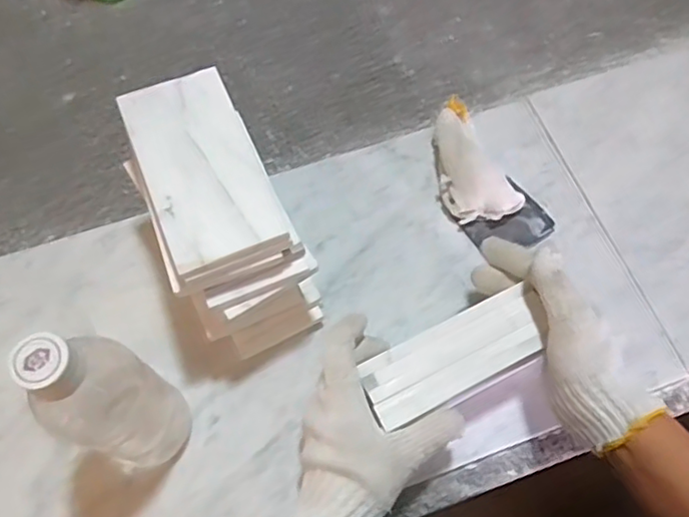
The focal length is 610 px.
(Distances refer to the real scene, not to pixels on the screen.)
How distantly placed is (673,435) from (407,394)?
16.9 cm

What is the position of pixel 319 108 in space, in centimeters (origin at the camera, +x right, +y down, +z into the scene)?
(-2.5, -15.6, 63.4)

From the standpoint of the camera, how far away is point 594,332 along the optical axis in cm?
40.5

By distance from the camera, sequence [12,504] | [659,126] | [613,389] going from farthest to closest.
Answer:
1. [659,126]
2. [12,504]
3. [613,389]

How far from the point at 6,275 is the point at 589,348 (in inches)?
19.18

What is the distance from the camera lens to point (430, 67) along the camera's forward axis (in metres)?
0.656

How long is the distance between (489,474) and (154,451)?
0.257 metres

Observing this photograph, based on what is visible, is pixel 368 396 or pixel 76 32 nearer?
pixel 368 396

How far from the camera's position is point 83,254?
1.836 feet

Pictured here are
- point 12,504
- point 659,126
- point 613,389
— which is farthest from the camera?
point 659,126

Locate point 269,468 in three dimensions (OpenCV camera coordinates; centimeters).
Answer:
(-5.8, 16.4, 47.7)

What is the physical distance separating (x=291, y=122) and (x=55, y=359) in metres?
0.383

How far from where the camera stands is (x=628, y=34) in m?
0.671

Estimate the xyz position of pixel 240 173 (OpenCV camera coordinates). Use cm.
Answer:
(-7.1, -5.8, 41.6)

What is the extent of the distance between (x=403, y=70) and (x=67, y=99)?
0.359 meters

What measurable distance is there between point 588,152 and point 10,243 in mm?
560

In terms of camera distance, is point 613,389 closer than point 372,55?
Yes

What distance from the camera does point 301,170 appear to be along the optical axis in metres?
0.568

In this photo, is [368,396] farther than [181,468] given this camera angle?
No

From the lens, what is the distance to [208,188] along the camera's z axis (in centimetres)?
41.1

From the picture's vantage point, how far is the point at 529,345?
0.443 m

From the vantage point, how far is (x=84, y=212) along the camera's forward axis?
1.925ft

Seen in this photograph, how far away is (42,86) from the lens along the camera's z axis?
0.658 metres
